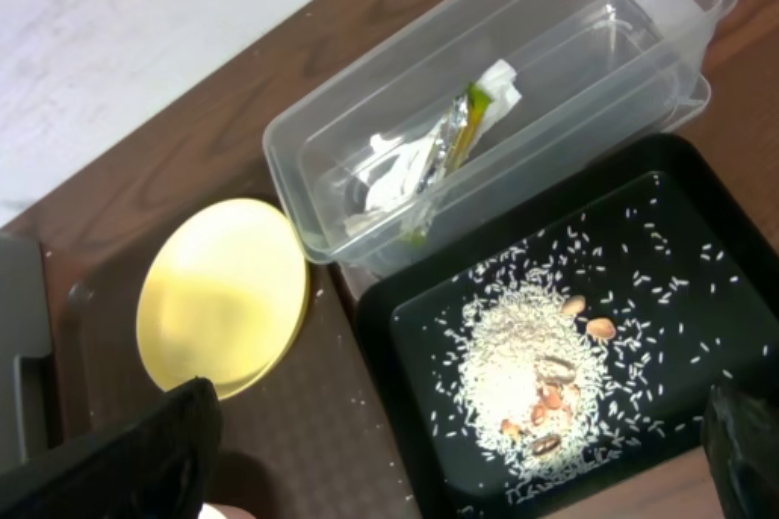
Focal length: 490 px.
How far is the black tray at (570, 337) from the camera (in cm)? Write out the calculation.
Physical span ≈ 28.0 cm
Opposite edges: (391, 418), (771, 248)
Span in pixels = √((771 − 391)² + (418 − 248)²) = 416 px
Distance from the camera = focal length × physical span ÷ span in pixels = 490 × 28.0 ÷ 416 = 33.0 cm
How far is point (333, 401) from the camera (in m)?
0.392
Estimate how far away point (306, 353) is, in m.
0.413
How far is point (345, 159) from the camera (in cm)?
42.3
